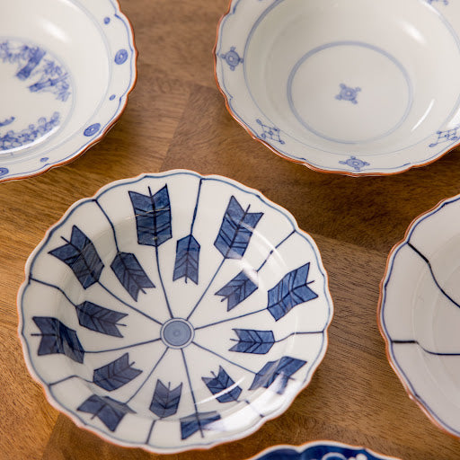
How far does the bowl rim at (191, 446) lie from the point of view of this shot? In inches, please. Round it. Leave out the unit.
16
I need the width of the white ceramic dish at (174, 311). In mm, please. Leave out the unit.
160
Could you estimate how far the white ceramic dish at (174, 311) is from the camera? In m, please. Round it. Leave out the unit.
0.47
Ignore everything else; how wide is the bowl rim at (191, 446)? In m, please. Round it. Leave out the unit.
0.15
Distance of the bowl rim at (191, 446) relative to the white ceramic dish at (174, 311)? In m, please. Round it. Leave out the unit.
0.08
